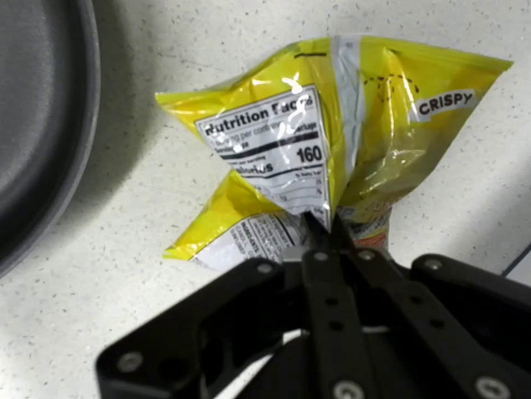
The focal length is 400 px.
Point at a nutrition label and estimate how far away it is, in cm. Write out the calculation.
Location: (267, 136)
Opposite edges: (254, 102), (291, 212)
Apparent span = sqrt((291 - 254)**2 + (212 - 102)**2) = 116 px
Real span ~ 4.4 cm
Depth = focal length * real span / apparent span = 400 * 4.4 / 116 = 15.2 cm
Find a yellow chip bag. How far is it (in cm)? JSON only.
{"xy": [331, 126], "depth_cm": 14.0}
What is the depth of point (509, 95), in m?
0.315
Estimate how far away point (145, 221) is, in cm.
27.9
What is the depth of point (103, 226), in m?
0.274
